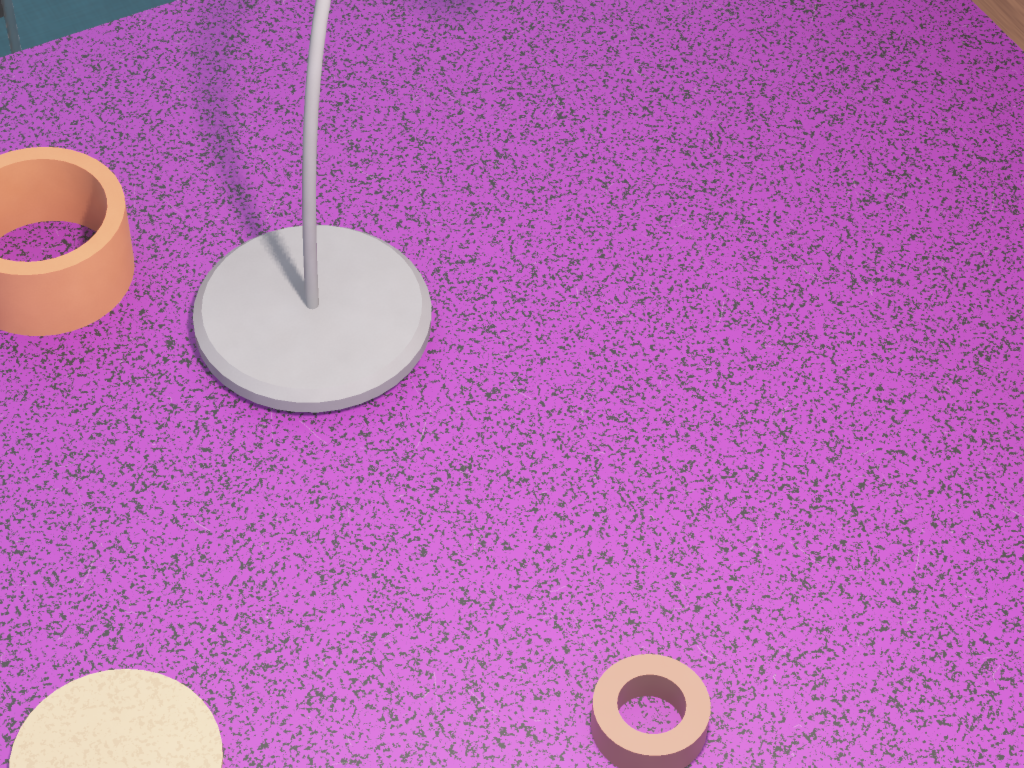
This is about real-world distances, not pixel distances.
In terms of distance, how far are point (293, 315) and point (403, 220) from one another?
106 millimetres

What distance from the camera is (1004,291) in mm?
1223

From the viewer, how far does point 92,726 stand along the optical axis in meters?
1.028

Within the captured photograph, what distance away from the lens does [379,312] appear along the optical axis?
1.177 meters

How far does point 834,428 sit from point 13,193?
1.515 ft

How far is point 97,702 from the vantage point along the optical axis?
3.399 ft

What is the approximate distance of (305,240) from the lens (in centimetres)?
113.9

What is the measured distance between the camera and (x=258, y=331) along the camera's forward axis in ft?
3.827

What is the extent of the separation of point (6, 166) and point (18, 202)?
2.9 cm

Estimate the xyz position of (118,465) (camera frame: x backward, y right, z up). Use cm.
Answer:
(-113.0, -20.0, -4.1)

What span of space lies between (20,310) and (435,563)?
0.265 meters

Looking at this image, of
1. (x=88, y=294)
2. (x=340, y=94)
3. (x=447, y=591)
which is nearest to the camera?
(x=447, y=591)

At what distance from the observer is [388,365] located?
1.154 metres

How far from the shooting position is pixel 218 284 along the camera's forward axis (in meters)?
1.187

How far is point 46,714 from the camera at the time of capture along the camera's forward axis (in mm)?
1031

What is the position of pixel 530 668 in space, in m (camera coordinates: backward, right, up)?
(-1.059, 0.009, -0.136)

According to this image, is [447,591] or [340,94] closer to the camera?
[447,591]

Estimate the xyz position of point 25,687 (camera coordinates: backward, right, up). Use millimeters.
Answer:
(-1045, -229, -143)

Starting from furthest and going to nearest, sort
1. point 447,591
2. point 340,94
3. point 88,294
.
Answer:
point 340,94 > point 88,294 > point 447,591

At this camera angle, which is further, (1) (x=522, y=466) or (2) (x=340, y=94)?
(2) (x=340, y=94)

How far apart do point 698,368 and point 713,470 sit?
6.8 cm

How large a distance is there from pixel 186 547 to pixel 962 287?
1.470ft
